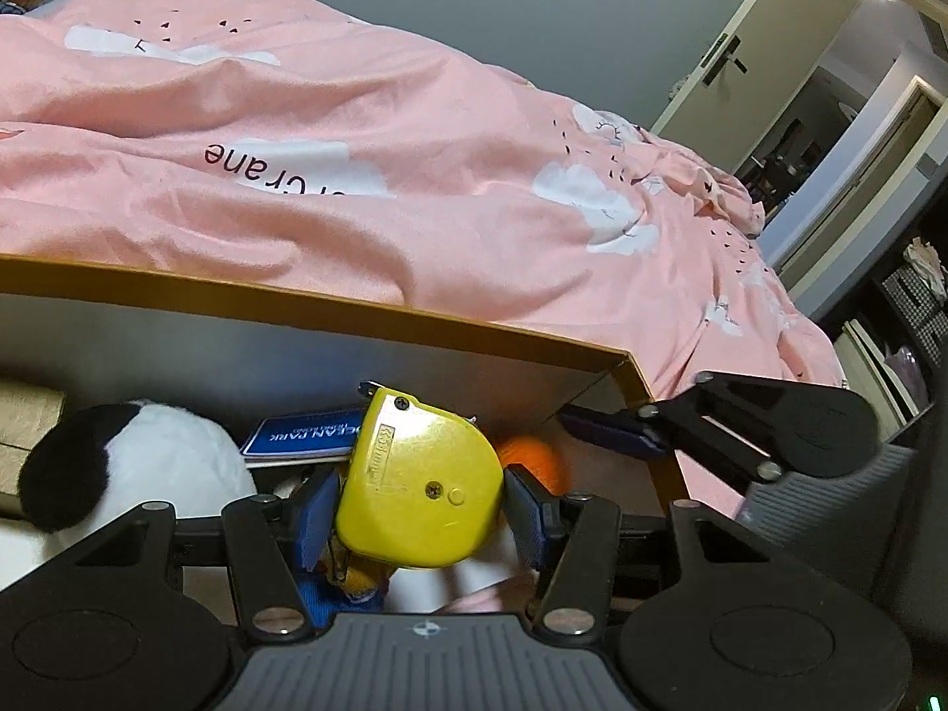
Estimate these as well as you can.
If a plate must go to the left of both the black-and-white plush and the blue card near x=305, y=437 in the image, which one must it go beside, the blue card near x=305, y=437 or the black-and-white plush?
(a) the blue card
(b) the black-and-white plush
(b) the black-and-white plush
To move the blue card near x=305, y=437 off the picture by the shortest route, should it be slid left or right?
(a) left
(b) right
(a) left
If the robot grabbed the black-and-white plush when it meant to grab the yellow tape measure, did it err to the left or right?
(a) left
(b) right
(a) left
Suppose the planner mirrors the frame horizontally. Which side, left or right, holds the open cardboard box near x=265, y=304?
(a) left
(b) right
(b) right
